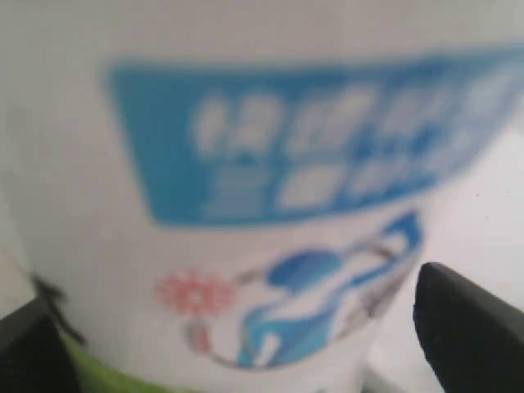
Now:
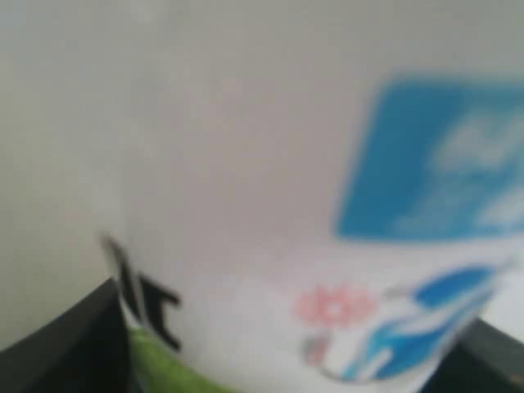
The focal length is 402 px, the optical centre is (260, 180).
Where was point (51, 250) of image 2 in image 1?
out of view
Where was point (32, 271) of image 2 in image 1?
out of view
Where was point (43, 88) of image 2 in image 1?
out of view
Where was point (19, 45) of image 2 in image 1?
out of view
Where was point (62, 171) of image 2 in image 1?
out of view
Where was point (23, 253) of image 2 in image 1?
out of view
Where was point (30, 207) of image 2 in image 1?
out of view
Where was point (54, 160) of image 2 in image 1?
out of view
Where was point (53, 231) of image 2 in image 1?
out of view
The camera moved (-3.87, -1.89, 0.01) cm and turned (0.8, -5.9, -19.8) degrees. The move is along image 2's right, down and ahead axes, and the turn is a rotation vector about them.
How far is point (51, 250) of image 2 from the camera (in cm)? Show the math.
Same point in image 1: out of view, so can't triangulate
Depth ~ 15.2 cm
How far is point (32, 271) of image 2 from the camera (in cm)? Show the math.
Same point in image 1: out of view, so can't triangulate
Depth ~ 14.4 cm
